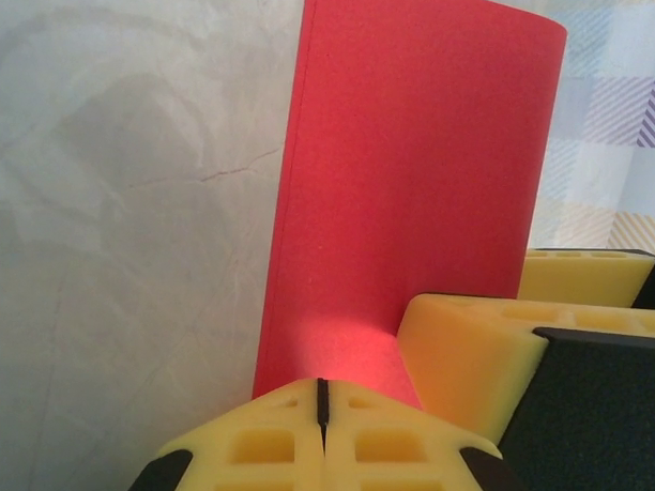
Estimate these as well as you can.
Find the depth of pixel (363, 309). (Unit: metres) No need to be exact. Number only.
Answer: 0.10
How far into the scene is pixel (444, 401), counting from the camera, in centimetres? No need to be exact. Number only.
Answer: 9
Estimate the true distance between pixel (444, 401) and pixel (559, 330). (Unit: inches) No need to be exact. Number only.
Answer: 1
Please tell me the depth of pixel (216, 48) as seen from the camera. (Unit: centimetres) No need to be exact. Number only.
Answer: 6
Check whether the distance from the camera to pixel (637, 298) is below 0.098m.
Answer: no
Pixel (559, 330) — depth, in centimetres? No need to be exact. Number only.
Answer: 7
